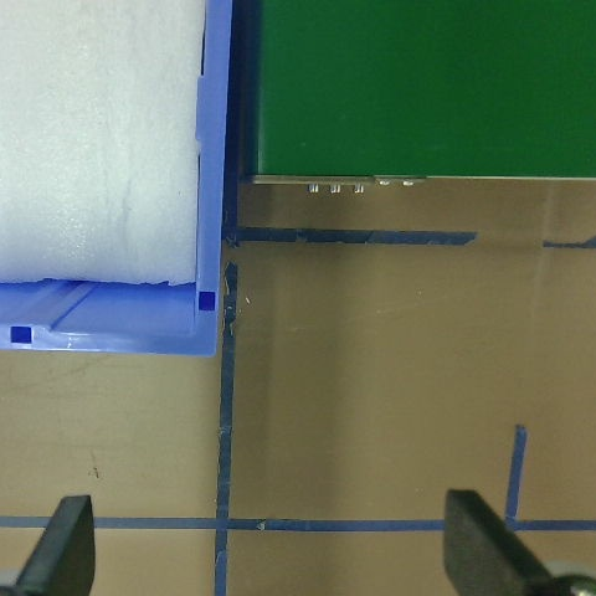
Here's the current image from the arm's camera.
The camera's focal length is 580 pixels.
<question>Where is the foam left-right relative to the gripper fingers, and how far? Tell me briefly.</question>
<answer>About 111 millimeters to the left, I think.</answer>
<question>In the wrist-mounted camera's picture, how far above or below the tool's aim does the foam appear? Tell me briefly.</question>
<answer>It's 167 millimeters up.</answer>
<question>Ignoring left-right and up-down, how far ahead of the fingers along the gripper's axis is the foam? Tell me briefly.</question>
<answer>236 millimeters or so.</answer>
